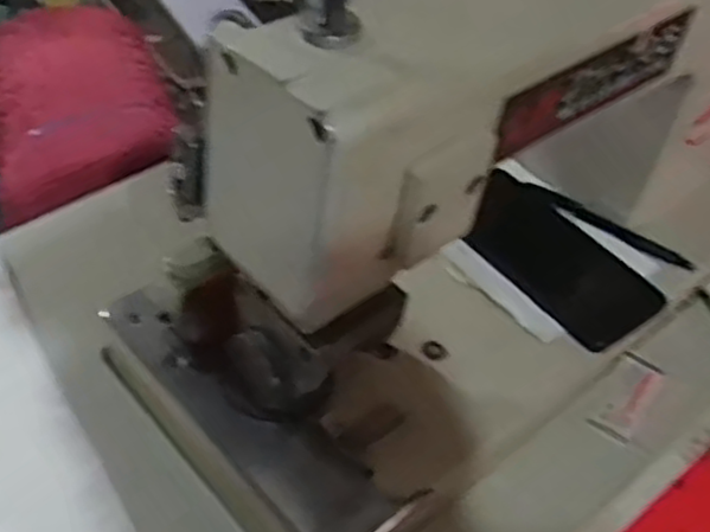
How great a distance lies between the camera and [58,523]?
1.540 feet

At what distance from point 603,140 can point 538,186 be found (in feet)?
0.197

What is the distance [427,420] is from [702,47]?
0.497m

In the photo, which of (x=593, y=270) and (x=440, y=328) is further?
(x=593, y=270)

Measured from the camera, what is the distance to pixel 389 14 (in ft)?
1.840

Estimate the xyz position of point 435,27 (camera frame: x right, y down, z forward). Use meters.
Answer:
(0.051, -0.157, 0.553)

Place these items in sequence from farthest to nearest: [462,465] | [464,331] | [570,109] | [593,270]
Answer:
[593,270]
[464,331]
[462,465]
[570,109]

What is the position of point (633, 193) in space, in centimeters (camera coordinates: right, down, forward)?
(21.6, -5.7, 68.5)

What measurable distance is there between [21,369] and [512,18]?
0.399 m

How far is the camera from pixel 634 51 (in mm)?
472

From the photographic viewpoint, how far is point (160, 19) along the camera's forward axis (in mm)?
1563

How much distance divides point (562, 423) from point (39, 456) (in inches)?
13.95

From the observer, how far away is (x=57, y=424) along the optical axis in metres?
0.524

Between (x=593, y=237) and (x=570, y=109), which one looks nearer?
(x=570, y=109)

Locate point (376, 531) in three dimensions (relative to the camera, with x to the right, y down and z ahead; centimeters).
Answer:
(1.1, 15.0, 46.9)

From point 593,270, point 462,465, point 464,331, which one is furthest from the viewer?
point 593,270

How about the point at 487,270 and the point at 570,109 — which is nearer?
the point at 570,109

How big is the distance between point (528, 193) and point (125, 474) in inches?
14.62

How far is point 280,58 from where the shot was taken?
0.338 metres

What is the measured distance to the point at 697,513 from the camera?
56.0 cm

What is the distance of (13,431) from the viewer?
50.3 centimetres

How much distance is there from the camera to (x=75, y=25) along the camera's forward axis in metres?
1.211

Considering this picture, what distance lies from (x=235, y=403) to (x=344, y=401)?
69 millimetres
